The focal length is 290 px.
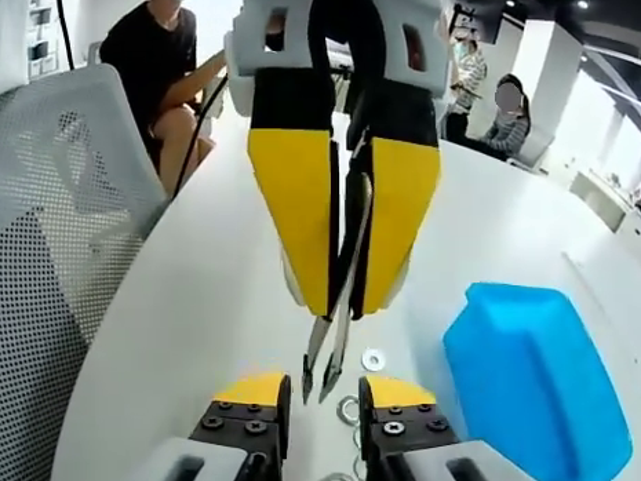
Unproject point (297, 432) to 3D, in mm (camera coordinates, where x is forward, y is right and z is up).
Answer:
(131, -13, -102)

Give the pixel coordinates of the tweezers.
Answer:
(341, 332)

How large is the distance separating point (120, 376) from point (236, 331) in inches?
3.23

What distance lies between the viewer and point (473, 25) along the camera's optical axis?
1.275m

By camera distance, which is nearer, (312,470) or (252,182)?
(312,470)

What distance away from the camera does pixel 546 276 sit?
0.301m

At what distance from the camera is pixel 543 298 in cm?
18.9

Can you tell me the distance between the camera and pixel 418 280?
249 millimetres

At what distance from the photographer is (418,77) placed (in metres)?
0.079

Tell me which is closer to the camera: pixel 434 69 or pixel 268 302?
pixel 434 69

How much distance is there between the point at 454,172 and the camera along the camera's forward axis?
1.688 feet

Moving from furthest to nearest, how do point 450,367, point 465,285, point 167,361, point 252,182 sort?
point 252,182, point 465,285, point 450,367, point 167,361

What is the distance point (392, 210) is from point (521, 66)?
4673mm

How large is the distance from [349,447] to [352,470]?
14 mm

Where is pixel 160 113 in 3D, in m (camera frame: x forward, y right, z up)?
(0.725, -0.482, 0.383)

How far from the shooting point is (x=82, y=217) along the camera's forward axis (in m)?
0.178

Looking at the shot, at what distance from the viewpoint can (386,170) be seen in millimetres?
73

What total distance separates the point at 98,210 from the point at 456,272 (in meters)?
0.340
